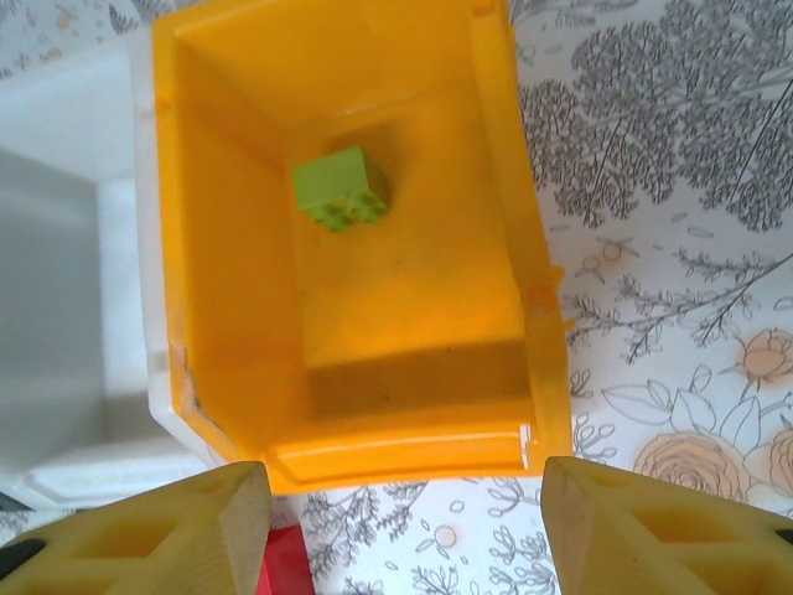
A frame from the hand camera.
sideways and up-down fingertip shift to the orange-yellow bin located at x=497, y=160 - right 1 inch / up 2 inches
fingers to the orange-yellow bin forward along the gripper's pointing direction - 3 inches
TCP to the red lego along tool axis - 3 inches
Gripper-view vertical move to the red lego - down
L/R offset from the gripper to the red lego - left 2 inches
